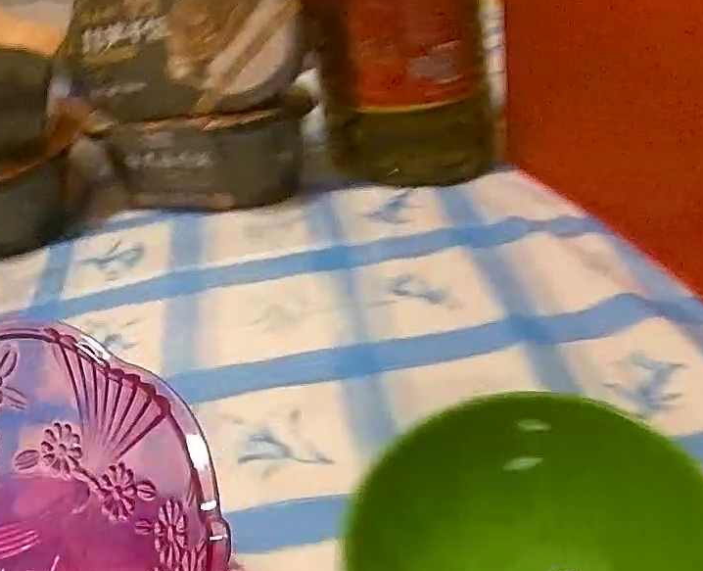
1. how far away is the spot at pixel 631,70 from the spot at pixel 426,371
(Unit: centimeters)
25.0 centimeters
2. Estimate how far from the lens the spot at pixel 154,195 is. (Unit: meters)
0.628 meters
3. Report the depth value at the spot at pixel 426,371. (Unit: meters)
0.431 meters
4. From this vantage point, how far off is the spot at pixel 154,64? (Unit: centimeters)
57.4 centimeters
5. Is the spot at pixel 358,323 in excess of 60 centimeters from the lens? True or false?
false
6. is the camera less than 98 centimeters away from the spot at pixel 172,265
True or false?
true
